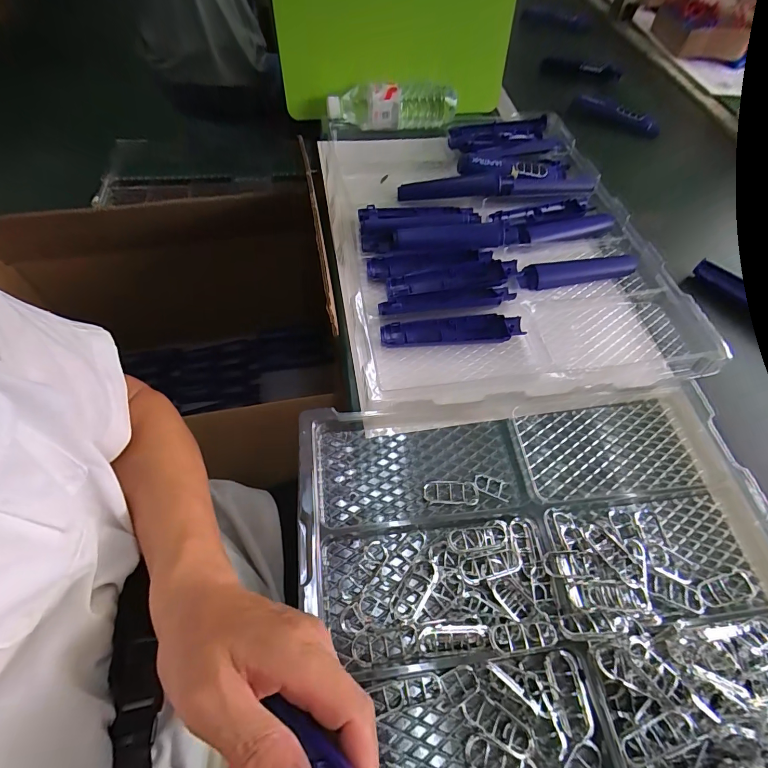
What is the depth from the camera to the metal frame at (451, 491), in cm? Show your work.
Edge pixels: (423, 493), (478, 493)
Actual size parallel to the image plane: about 5.3 cm
Size in pixels = 478 - 423 = 55 px
Focal length: about 400 px
Distance = focal length * actual size / size in pixels = 400 * 5.3 / 55 = 38.5 cm
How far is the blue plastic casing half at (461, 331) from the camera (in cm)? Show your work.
Edge pixels: (380, 334), (521, 327)
Actual size parallel to the image plane: about 16.5 cm
Size in pixels = sqrt((521 - 380)^2 + (334 - 327)^2) = 141 px
Distance = focal length * actual size / size in pixels = 400 * 16.5 / 141 = 46.8 cm
